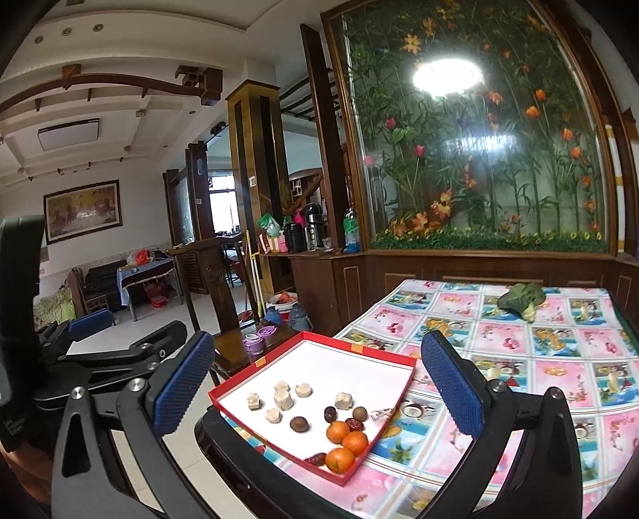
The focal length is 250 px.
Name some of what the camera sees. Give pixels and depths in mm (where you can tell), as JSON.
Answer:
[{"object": "table", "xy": [519, 359]}, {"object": "green leafy vegetable", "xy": [521, 300], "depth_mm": 448}, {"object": "shallow red tray", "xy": [240, 382], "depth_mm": 392}]

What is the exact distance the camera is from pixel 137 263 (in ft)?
9.913

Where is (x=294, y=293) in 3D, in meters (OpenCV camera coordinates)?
(-0.206, 0.277, 2.242)

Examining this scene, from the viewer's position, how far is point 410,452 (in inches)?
8.92

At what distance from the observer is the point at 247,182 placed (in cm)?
228.5

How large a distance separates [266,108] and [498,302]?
8.493ft

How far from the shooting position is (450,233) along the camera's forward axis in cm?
138.0

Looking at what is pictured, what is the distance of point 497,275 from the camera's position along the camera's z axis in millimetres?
1142

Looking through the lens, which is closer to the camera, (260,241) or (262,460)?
(262,460)

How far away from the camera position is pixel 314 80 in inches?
62.80

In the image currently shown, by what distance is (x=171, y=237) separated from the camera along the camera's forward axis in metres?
4.501

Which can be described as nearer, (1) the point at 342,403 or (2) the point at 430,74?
(1) the point at 342,403

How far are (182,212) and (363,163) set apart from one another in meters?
3.910

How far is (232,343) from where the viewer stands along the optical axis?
3.629 ft

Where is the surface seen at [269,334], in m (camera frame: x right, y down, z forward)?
(-0.153, 0.230, 0.766)

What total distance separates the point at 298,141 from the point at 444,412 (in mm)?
5336

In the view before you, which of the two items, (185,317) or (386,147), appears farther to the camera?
(185,317)

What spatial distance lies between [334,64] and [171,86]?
1452 millimetres
